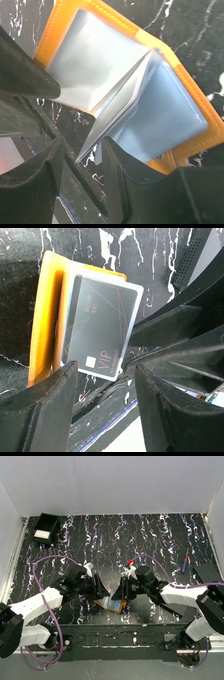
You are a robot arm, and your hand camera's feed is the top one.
Operator: How far does the TCP still need to travel forward to reach the level of the card holder at column 190, row 98, in mm? Leave out the unit.
Robot: 11
Operator: how far left-right is the card holder at column 190, row 98 relative to the hand
[mm]
Robot: right: 72
